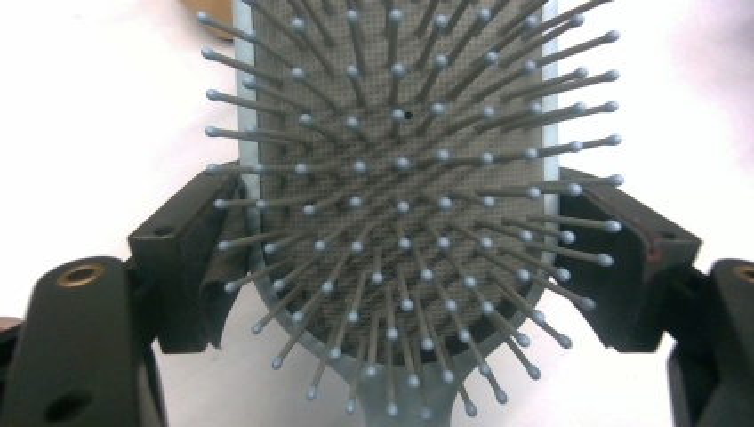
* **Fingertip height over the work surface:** 64 millimetres
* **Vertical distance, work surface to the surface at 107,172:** 0 millimetres
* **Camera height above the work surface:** 163 millimetres
